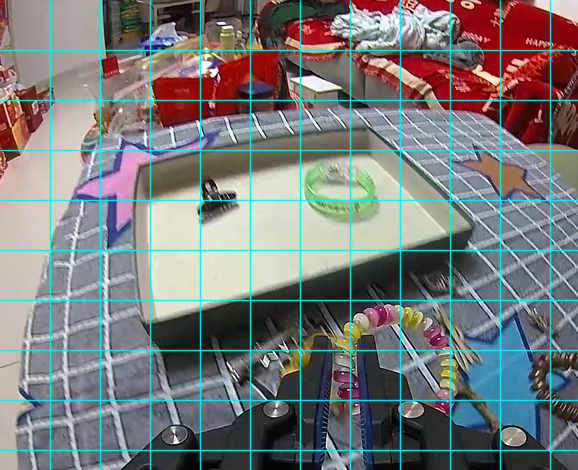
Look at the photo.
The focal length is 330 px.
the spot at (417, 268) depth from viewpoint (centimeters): 27
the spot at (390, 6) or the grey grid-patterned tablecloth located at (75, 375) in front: grey grid-patterned tablecloth located at (75, 375)
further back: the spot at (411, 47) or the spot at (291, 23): spot at (291, 23)
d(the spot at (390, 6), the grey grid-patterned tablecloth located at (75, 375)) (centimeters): 264
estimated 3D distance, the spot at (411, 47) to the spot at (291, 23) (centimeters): 134
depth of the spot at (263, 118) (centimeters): 49
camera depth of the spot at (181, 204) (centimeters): 33
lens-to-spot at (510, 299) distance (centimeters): 25
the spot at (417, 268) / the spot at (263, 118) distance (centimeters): 34
